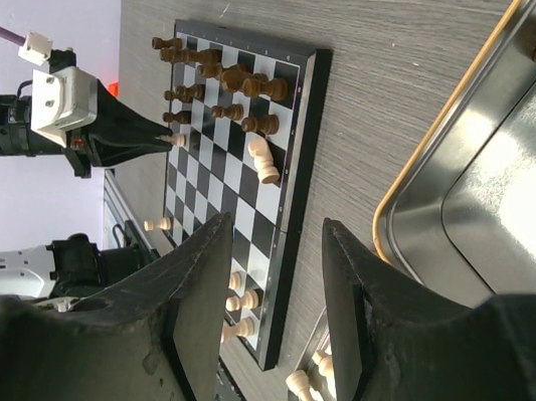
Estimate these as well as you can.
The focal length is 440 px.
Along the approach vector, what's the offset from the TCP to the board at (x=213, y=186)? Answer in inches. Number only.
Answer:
7.7
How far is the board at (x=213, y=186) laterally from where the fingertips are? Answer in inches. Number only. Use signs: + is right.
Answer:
-2.7
